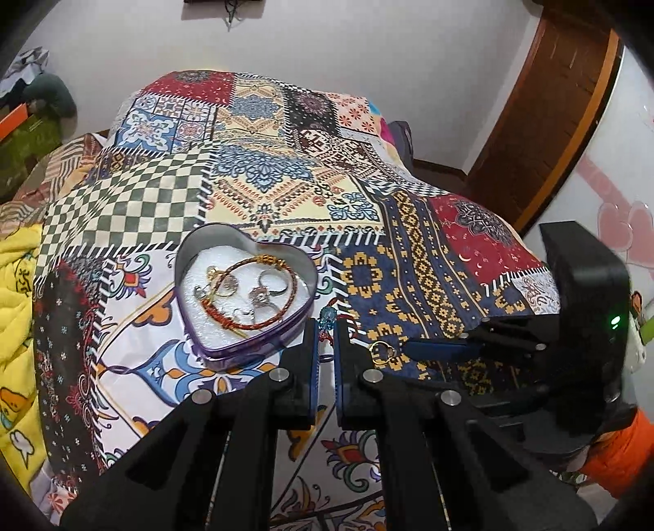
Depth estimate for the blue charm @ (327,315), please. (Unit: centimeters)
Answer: ~19.4 cm
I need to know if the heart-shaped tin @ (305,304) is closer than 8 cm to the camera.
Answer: No
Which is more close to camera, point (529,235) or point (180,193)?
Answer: Point (180,193)
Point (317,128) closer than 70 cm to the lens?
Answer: Yes
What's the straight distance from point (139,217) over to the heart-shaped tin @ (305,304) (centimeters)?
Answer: ~17.0 cm
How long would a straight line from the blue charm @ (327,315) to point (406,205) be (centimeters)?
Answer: ~16.3 cm
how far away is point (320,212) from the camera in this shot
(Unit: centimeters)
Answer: ~22.9 cm
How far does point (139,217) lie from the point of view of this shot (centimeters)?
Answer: ~17.6 cm
